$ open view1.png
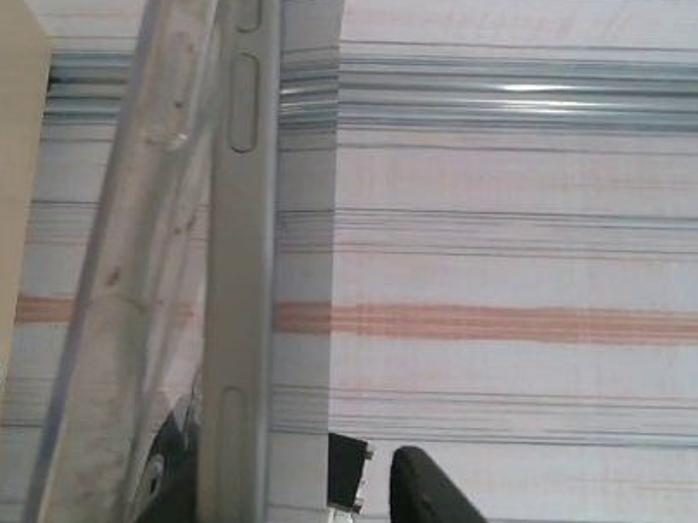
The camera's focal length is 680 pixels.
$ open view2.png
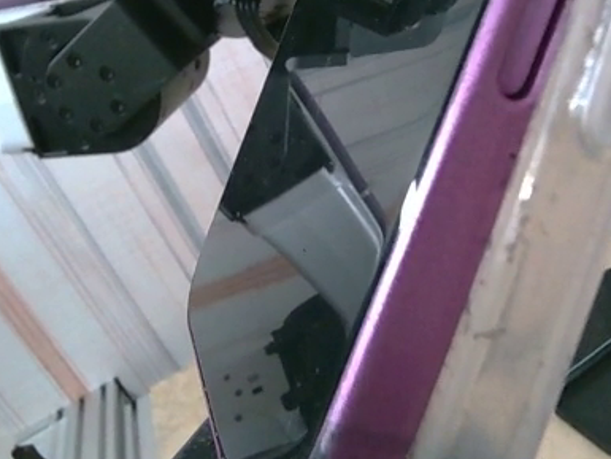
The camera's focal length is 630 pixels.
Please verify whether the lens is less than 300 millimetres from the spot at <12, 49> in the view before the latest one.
Nope

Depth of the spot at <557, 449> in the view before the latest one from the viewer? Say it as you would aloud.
Six hundred ninety-one millimetres

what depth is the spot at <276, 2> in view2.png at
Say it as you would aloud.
Two hundred millimetres

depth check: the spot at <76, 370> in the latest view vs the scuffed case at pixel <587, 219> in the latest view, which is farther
The spot at <76, 370> in the latest view

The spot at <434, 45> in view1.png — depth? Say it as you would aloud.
Six hundred ninety-five millimetres

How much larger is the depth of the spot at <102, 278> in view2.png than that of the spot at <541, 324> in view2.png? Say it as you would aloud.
Seven hundred twenty-seven millimetres

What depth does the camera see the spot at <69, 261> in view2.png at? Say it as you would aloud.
Seven hundred sixty-five millimetres

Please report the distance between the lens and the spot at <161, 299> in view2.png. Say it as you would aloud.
Eight hundred eleven millimetres

